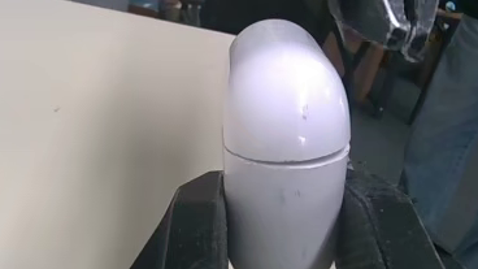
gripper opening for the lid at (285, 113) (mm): 19
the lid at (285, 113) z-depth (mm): 77
